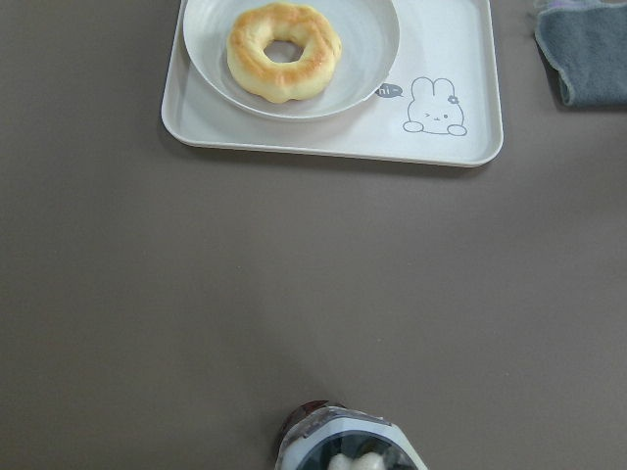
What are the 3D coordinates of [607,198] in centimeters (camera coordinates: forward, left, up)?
(41.2, -26.7, 3.6)

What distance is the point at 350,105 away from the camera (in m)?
0.40

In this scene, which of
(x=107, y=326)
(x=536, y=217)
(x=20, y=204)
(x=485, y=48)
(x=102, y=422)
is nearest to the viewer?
(x=102, y=422)

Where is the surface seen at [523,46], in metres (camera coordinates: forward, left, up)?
(0.463, -0.214, 0.195)

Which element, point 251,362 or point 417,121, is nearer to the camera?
point 251,362

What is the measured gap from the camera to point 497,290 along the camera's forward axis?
0.38 meters

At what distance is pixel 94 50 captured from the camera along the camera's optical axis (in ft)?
1.40

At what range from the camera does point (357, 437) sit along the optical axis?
179 millimetres

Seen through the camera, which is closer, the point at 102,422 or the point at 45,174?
the point at 102,422

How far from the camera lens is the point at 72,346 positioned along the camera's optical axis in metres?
0.34

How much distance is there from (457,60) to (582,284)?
0.24m

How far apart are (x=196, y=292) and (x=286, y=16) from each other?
26.0 cm

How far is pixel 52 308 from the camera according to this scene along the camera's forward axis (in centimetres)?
34.8

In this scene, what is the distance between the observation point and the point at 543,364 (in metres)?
0.36

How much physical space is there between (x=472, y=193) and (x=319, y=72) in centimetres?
17.1

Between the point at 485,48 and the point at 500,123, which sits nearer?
the point at 500,123

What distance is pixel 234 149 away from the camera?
1.318ft

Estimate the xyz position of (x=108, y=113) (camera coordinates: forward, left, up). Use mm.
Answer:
(405, 183, 111)

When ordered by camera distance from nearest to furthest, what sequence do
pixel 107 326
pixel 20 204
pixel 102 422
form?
pixel 102 422 → pixel 107 326 → pixel 20 204

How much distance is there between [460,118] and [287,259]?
0.21 meters

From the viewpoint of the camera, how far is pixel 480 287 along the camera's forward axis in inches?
14.81

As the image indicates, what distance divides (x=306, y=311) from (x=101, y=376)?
0.519 feet

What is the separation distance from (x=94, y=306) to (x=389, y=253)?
0.24 meters
